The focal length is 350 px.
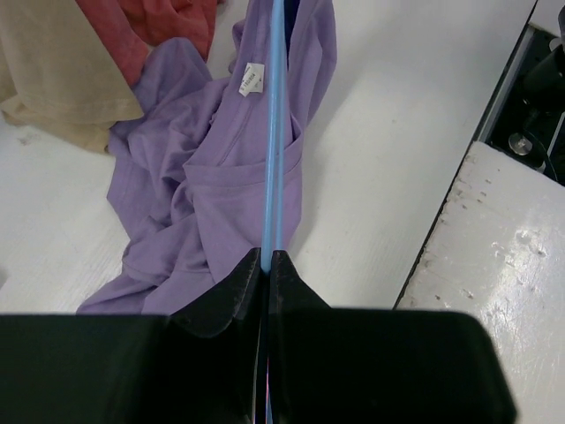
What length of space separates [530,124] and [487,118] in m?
0.051

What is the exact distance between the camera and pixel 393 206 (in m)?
0.390

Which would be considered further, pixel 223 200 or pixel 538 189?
pixel 538 189

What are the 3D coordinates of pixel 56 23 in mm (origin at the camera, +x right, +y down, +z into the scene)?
(-152, -132, 233)

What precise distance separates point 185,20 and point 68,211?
0.826 feet

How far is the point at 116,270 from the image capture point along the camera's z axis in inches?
13.92

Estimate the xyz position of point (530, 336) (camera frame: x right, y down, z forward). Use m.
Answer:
(0.266, 0.126, 0.361)

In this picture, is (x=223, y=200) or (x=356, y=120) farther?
(x=356, y=120)

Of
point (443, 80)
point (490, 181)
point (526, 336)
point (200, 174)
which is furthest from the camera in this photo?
point (443, 80)

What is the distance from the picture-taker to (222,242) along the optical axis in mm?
305

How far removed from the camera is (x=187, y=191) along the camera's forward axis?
0.310 meters

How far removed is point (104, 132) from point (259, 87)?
0.594 ft

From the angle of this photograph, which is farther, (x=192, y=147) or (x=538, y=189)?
(x=538, y=189)

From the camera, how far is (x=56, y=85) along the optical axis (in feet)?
0.886

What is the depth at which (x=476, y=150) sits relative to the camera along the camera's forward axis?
41.4 cm

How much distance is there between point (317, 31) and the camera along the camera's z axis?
0.318 metres

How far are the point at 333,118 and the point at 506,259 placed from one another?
252mm

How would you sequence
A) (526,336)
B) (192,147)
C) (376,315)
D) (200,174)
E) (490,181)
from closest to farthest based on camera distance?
(376,315) < (200,174) < (192,147) < (526,336) < (490,181)

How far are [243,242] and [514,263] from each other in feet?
0.999

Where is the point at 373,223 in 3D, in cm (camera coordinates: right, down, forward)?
(10.5, 0.6, 38.4)

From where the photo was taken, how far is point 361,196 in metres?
0.391

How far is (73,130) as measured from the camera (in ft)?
1.201

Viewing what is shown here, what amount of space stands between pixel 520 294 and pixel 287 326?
0.430 meters
